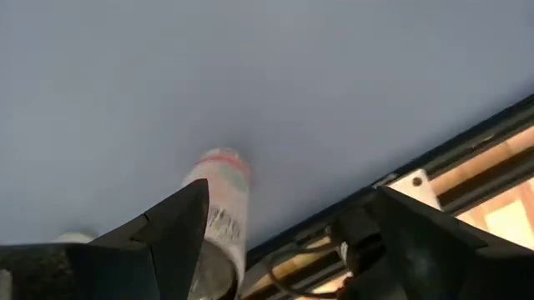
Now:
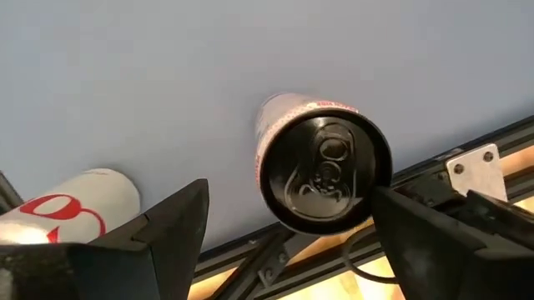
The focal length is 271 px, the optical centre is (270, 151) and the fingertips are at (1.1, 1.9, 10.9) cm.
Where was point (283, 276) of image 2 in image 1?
out of view
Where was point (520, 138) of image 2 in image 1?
[439, 164]
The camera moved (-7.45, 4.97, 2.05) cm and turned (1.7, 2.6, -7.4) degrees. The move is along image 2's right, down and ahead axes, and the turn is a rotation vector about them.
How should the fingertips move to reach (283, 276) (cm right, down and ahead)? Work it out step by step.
Same point in image 1: out of view, so can't triangulate
Estimated depth ~ 25.9 cm
Right of the camera = (x - centre x) * depth / focal length = (283 - 270) * 25.9 / 271 = 1.2 cm
Down from the camera = (y - centre y) * depth / focal length = (276 - 151) * 25.9 / 271 = 11.9 cm
From the fingertips = (right, down, depth) - fingertips = (1.2, 11.9, 25.9) - (1.1, 1.9, 10.9) = (0.1, 10.0, 15.0) cm
Between the fingers? no
